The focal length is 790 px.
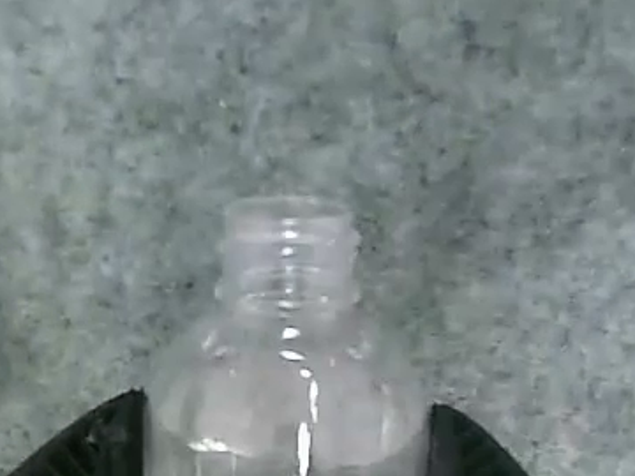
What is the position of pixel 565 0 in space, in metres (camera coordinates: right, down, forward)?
(0.038, -0.036, 0.130)

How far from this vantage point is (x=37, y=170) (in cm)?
12.8

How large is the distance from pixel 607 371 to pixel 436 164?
50 millimetres

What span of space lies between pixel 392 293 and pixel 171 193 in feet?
0.136

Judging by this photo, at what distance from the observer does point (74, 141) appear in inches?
5.03

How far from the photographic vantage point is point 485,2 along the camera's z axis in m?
0.129

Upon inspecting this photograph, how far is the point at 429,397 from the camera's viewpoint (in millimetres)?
143

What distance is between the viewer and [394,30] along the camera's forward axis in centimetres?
12.9

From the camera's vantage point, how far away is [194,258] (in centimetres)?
13.4

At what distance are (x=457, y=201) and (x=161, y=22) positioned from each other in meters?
0.056

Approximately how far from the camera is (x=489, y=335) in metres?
0.142

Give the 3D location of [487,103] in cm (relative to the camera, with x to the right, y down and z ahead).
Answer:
(2.7, -2.1, 13.3)

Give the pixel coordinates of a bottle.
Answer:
[286, 473]

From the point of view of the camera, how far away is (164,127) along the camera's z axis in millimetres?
129
